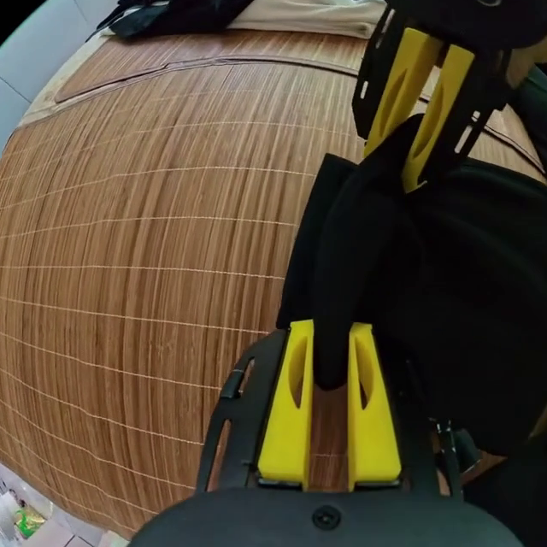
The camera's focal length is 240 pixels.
What is the depth separation between point [385, 479] and point [113, 326], the farther of the two (millimeters)? Roughly is fine.
about 212 millimeters
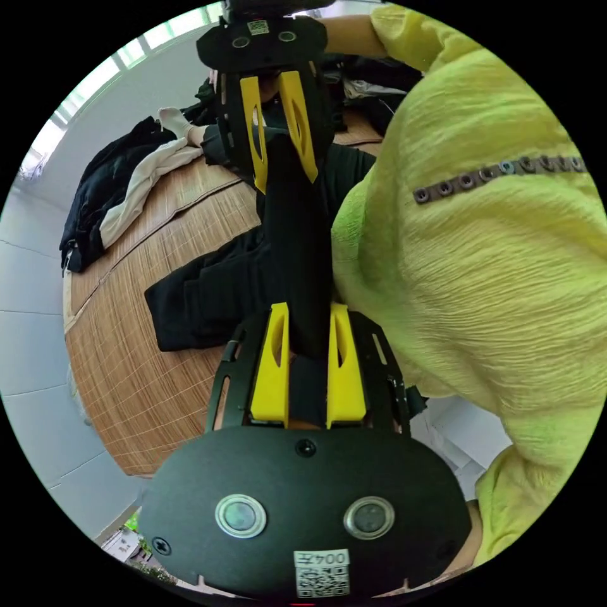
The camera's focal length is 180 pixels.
What is the depth separation between point [264, 398] and point [226, 230], the farther of the two (millimeters)? Roughly is fine.
about 377 millimeters
